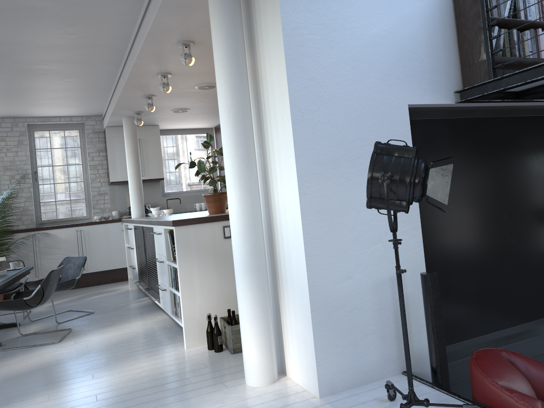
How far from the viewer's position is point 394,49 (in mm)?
3456

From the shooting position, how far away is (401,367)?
3.30 m

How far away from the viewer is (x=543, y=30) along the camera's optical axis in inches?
154

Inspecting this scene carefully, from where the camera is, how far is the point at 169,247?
4868 millimetres

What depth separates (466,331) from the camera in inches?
146

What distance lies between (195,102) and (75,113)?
2856 mm

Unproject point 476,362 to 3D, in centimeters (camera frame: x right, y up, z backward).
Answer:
(127, -110, -293)

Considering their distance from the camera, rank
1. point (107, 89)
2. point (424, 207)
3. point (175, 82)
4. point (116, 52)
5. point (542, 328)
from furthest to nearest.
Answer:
point (107, 89) > point (175, 82) > point (116, 52) > point (542, 328) > point (424, 207)

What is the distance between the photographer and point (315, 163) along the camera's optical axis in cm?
313

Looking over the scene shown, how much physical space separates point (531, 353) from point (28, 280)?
7.83m

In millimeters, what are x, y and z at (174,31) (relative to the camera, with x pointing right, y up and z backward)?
(-939, 1478, -4533)

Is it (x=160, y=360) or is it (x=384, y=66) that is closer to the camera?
(x=384, y=66)

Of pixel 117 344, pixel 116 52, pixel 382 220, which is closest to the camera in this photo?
pixel 382 220

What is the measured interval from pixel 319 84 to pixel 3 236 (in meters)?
6.98

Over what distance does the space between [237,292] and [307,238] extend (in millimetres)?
725

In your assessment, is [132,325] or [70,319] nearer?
[132,325]

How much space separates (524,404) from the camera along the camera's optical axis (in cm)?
257

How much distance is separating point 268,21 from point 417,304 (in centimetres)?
226

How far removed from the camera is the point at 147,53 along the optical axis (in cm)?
510

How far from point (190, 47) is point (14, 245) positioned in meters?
5.55

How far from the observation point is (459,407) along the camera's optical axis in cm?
250

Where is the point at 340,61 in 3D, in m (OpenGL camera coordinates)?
(0.47, 0.86, -3.26)

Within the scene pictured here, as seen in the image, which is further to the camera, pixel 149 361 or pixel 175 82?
pixel 175 82
